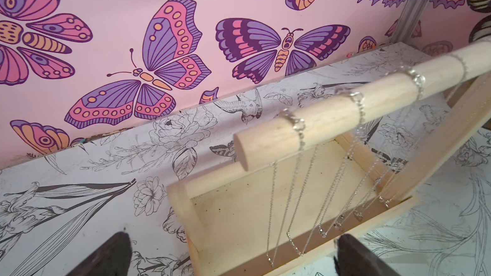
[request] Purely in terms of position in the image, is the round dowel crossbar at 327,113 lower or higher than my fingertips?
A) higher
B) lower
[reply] A)
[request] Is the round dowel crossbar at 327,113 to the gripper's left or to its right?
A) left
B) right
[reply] B)
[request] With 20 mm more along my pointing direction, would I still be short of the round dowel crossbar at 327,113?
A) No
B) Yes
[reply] B)
